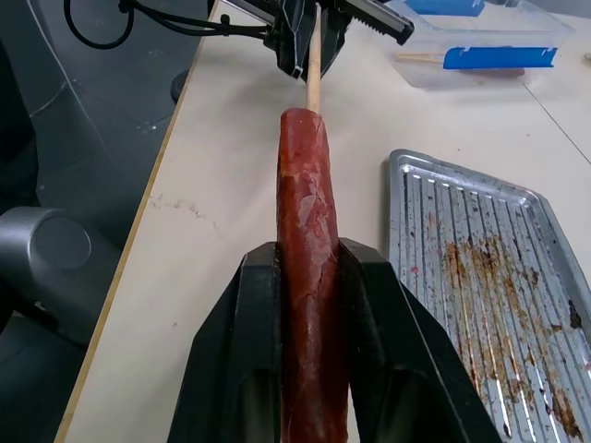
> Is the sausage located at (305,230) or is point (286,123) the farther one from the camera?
Point (286,123).
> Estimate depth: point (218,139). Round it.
30 cm.
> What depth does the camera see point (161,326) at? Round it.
19 cm.
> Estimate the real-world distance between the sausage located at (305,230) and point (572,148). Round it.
40 cm.
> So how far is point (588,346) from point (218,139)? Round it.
29 cm.
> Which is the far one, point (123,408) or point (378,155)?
Point (378,155).
